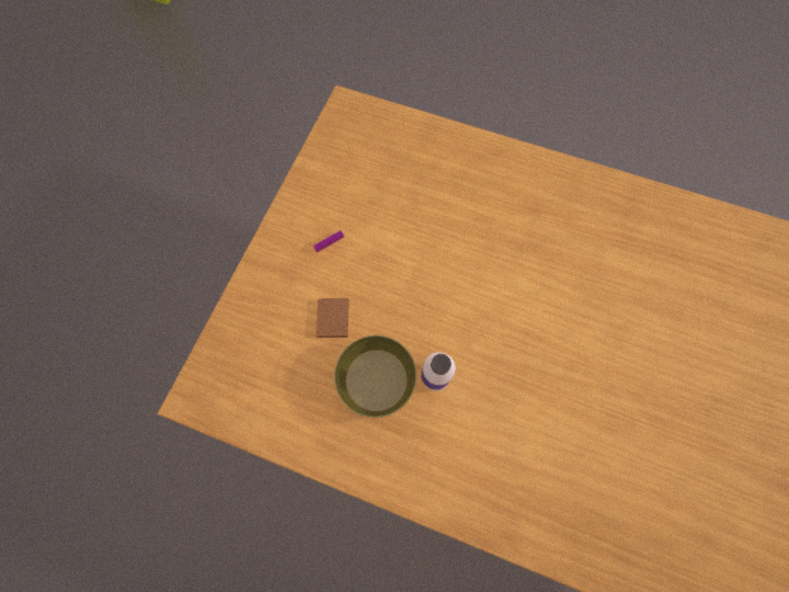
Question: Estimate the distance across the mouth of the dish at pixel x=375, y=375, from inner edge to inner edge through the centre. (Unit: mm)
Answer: 129

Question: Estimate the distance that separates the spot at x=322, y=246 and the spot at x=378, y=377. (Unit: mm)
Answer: 267

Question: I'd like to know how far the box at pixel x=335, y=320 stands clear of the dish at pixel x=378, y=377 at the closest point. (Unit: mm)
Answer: 32

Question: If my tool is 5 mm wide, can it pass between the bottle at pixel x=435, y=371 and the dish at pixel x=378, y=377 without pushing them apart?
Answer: Yes

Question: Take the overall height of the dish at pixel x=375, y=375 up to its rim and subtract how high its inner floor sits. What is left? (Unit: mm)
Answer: 45

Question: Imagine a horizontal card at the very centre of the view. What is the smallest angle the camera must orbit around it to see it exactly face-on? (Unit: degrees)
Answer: 20

